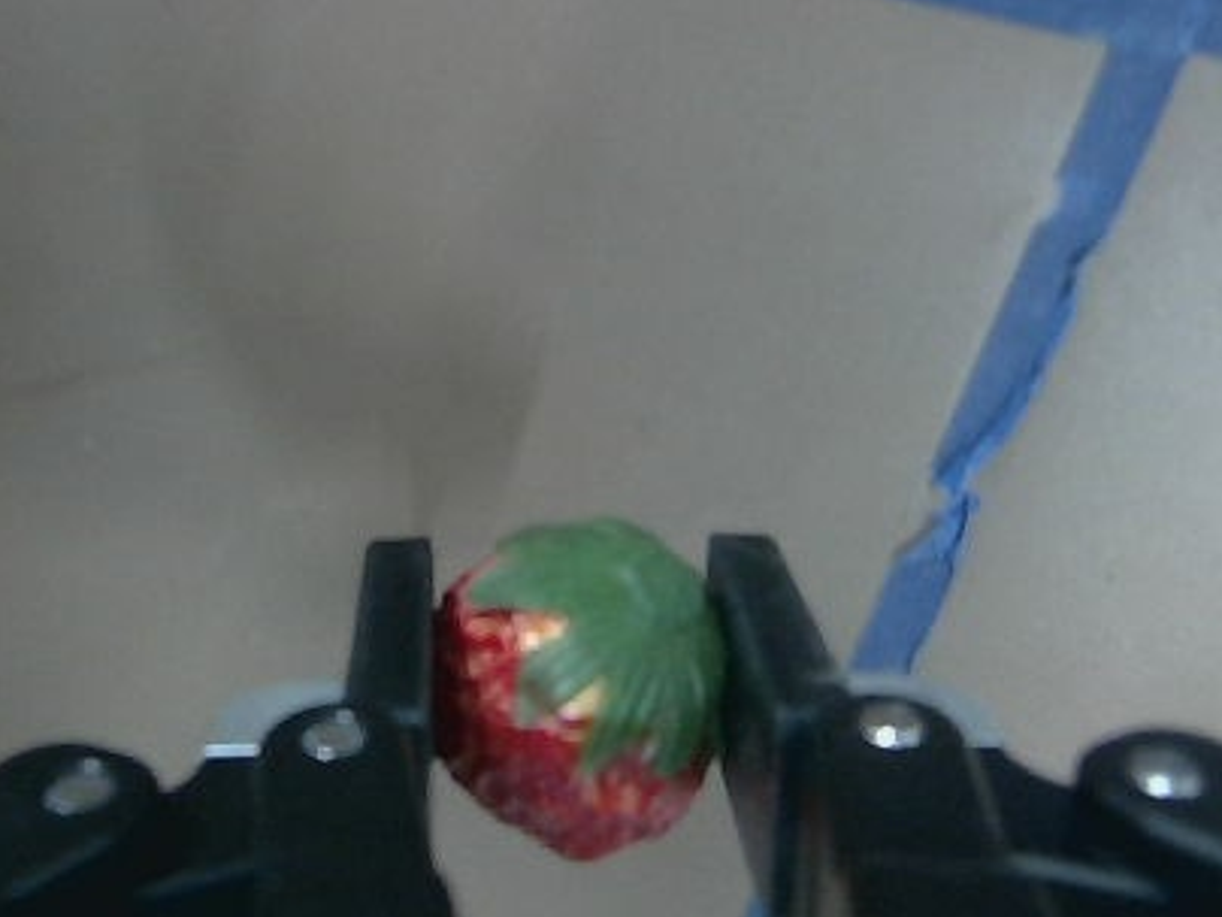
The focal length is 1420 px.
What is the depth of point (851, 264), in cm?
15.9
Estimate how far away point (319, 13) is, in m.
0.136
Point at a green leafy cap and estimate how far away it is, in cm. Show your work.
Location: (645, 643)
Edges: (558, 524), (661, 773)
Span in the image = √((661 − 558)² + (773 − 524)²) = 269 px
Physical span ≈ 2.6 cm
Distance from the camera = focal length × physical span ÷ span in the image = 1420 × 2.6 ÷ 269 = 13.7 cm
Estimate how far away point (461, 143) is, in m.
0.144
